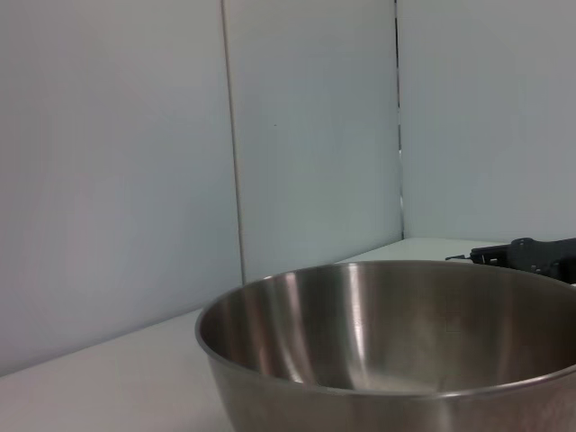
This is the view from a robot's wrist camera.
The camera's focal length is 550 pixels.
- What distance separates the spot at (479, 337) from the camera?
- 0.353 m
- Between the spot at (479, 337) and the spot at (331, 156), what's the distance?
- 0.487 m
- How far is the spot at (64, 387) from the spot at (559, 73)?
- 0.726 m
- I need to know if the spot at (64, 387) is closer than 0.6 m to the camera.
- yes
- Which has more distance from the camera: the spot at (331, 156) or the spot at (404, 341)?
- the spot at (331, 156)
- Find the distance between the spot at (559, 73) and the camera.
- 0.765 m
- The spot at (302, 362) vs the spot at (317, 198): is the first one nearer the camera?
- yes
- What distance separates the spot at (317, 198) from the spot at (404, 341)?
- 0.428 m
